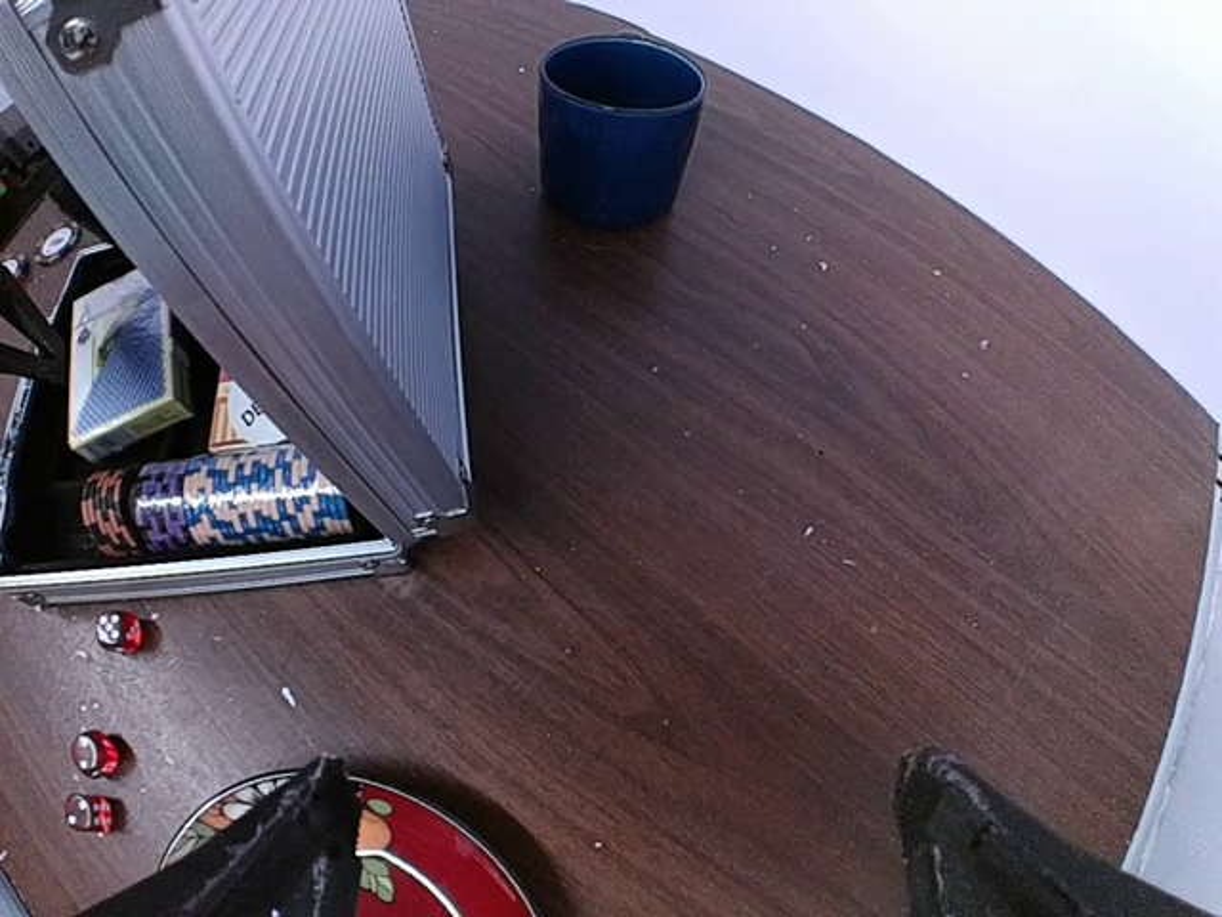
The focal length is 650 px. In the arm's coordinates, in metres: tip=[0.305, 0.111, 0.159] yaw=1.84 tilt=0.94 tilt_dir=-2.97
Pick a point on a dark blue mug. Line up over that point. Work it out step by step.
Dark blue mug: pixel (625, 81)
Spot straight below the gripper: (579, 797)
Gap right in the picture ≈ 0.014 m
Gap up in the picture ≈ 0.360 m
Picture right, in the arm's axes = (cos(yaw), sin(yaw)) = (cos(1.84), sin(1.84)) = (-0.266, 0.964)
Picture up, in the arm's axes = (-sin(yaw), cos(yaw)) = (-0.964, -0.266)
Move = gap right * picture right + gap up * picture up = 0.014 * (-0.266, 0.964) + 0.360 * (-0.964, -0.266) = (-0.351, -0.082) m
Target = tip + move = (0.305, 0.111) + (-0.351, -0.082) = (-0.046, 0.029) m
Length of the move = sqrt((-0.351)^2 + (-0.082)^2) = 0.360 m
Already lined up (within 0.02 m)? 0.360 >= 0.02, so no
